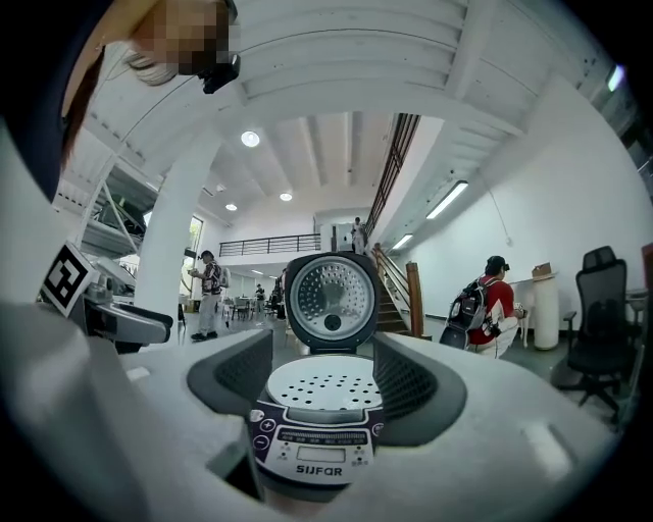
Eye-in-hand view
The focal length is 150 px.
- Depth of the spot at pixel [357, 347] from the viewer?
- ~1.2ft
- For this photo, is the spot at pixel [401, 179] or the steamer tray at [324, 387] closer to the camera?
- the steamer tray at [324, 387]
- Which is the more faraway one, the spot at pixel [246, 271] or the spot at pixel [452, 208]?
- the spot at pixel [246, 271]
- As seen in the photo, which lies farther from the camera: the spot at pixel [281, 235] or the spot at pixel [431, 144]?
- the spot at pixel [281, 235]
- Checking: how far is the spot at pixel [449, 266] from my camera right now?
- ~8.8ft
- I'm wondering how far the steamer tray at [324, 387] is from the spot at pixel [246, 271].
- ~22.6ft
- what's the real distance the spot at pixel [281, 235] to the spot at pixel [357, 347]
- ~21.0ft
